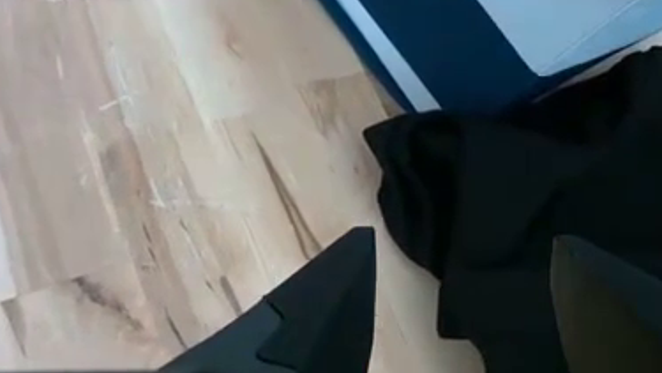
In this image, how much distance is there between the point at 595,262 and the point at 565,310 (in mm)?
12

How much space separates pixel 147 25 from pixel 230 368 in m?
0.249

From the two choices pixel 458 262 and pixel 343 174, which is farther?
pixel 343 174

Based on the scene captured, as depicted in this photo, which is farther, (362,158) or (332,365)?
(362,158)

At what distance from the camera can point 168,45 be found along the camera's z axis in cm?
27.7

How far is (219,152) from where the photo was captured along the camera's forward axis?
0.859 feet

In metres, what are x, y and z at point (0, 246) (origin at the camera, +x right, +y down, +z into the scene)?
(-0.117, 0.021, 0.225)

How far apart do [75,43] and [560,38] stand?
0.677 ft

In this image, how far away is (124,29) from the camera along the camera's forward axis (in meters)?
0.274

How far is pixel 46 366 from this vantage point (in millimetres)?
213

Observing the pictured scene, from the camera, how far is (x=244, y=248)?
247 mm

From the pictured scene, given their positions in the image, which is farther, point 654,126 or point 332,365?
point 654,126

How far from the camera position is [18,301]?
0.219 m

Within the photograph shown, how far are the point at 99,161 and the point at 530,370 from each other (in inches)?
7.43

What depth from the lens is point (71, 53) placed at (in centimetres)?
26.2

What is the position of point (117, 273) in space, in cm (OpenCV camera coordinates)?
(-7.9, 3.2, 23.1)

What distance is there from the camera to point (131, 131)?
25.5 centimetres
